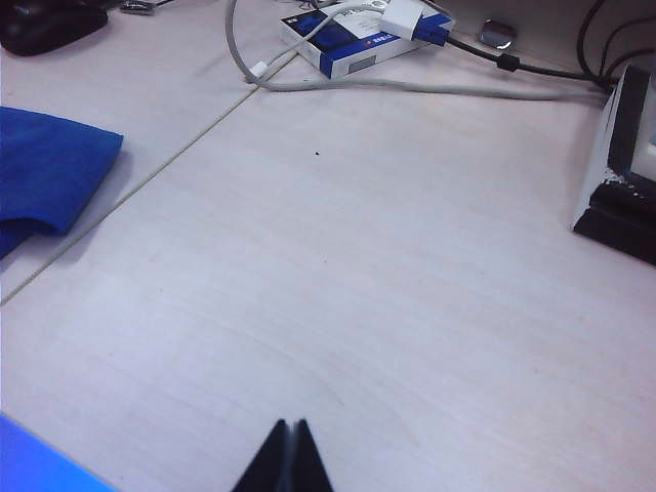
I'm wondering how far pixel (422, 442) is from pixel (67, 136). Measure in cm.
Roughly 34.7 centimetres.
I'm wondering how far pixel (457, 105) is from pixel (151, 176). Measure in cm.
Roughly 31.7 centimetres.
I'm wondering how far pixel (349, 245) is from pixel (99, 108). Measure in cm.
Roughly 27.0 centimetres.
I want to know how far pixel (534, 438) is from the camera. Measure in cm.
Roughly 28.0 centimetres.
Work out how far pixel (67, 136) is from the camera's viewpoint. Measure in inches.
Roughly 14.7 inches.
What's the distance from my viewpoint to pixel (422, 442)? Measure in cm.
Roughly 27.2 centimetres.
